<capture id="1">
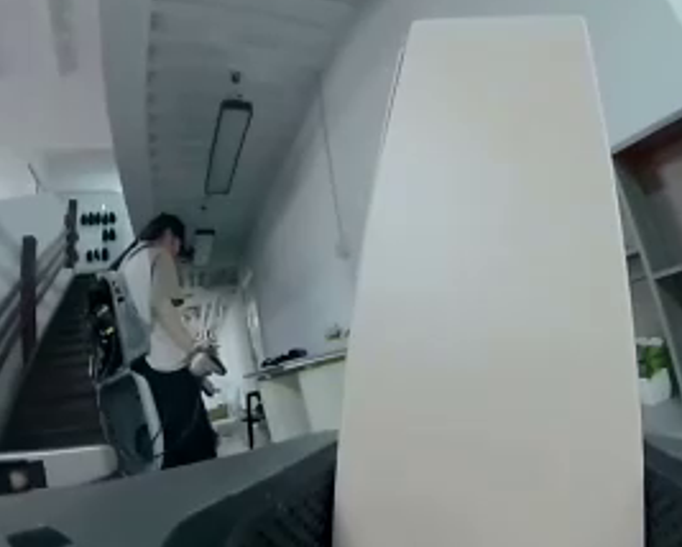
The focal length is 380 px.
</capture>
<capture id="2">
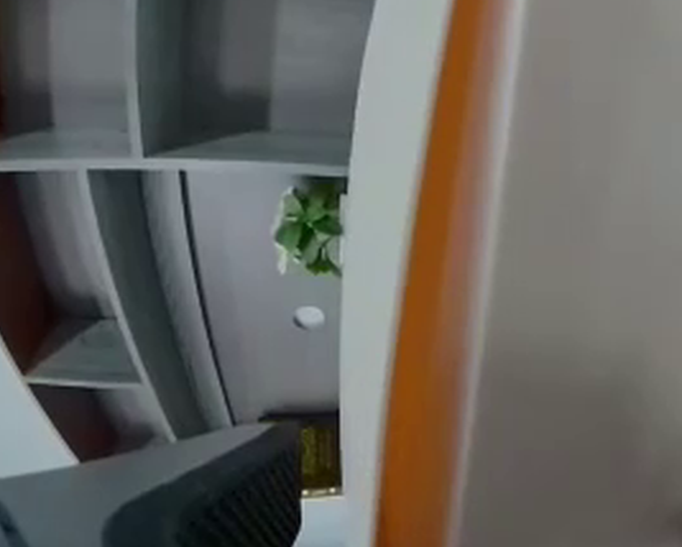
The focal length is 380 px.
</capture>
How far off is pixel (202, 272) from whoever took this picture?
60.9 cm, roughly.
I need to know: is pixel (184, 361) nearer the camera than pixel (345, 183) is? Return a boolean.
False
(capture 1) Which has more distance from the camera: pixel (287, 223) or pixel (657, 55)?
I'd go with pixel (287, 223).
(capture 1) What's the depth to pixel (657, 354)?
59.7 cm or so.
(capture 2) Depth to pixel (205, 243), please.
Around 58.3 cm.
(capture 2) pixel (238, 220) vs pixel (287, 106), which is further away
Pixel (238, 220) is the more distant one.
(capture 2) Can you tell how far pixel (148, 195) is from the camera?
That's 52.3 cm.
